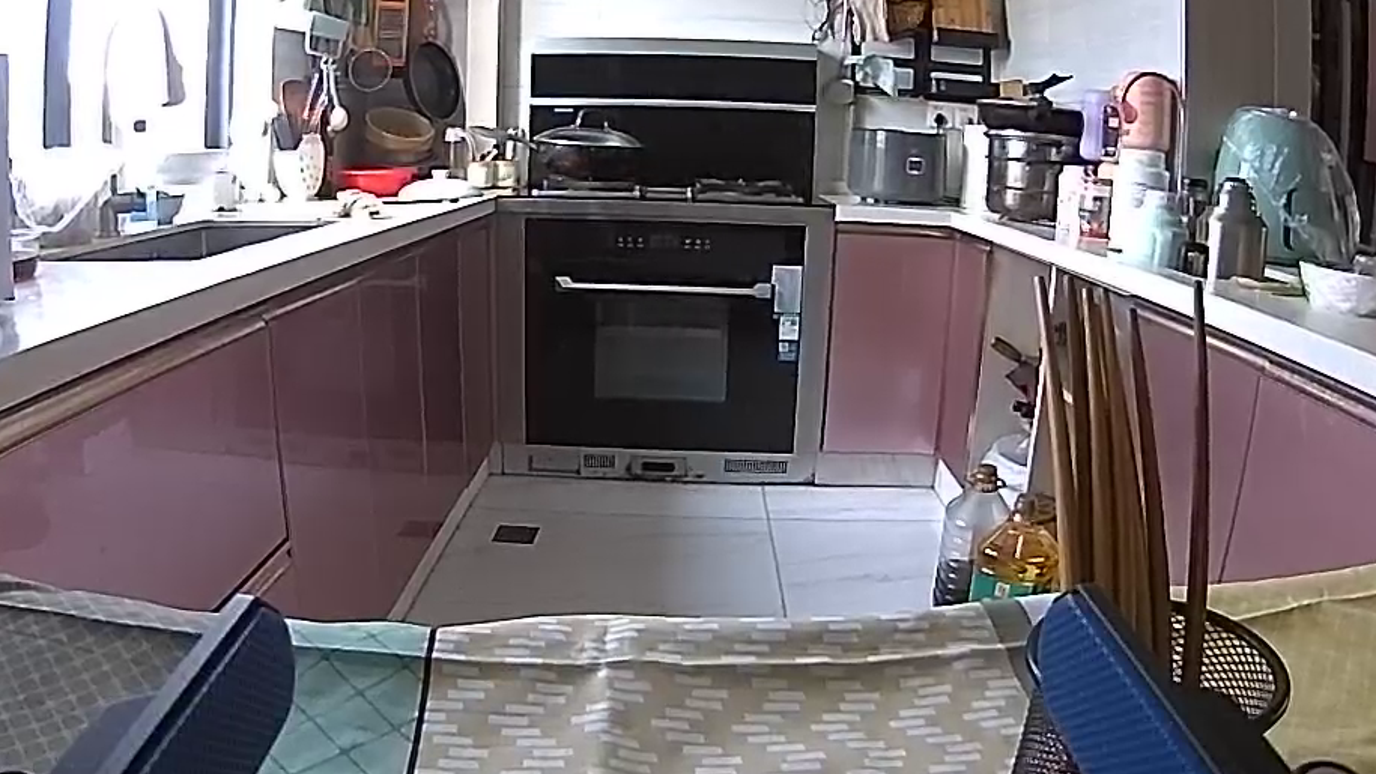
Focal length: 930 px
Prompt: Tell me if the oven would slide into a 0.3 meters opening without touching the sides.
Response: nope

Prompt: Is the chopsticks or the oven the nearer one?
Response: the chopsticks

